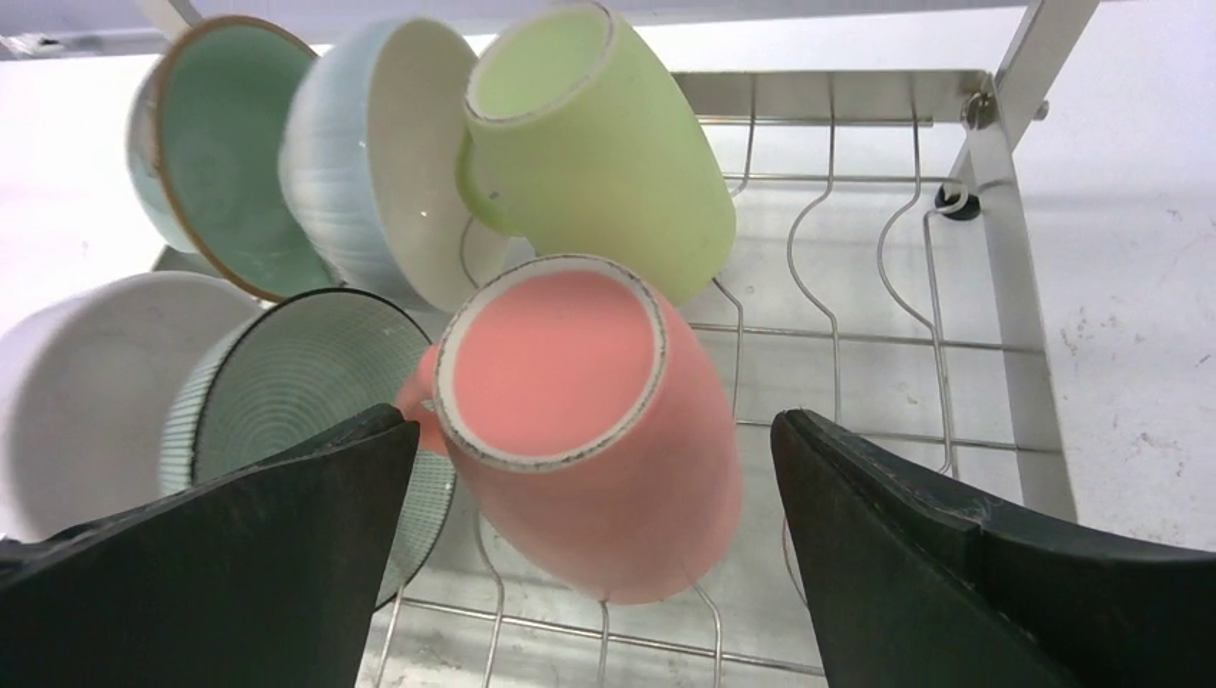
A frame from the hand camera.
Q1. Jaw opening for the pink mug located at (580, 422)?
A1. about 6.7 cm

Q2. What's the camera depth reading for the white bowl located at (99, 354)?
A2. about 19.1 cm

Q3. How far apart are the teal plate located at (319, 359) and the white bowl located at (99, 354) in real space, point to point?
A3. about 6.3 cm

